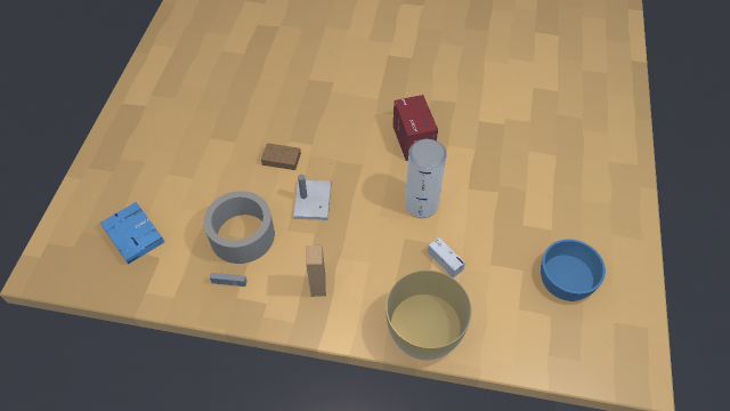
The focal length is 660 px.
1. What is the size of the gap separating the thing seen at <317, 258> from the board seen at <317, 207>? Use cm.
10.1
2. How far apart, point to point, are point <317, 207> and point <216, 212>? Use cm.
15.5
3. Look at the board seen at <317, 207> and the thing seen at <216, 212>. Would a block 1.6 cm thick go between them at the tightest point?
Yes.
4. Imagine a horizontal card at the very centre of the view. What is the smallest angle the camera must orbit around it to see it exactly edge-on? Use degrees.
56
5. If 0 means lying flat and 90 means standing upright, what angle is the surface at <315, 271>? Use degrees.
90
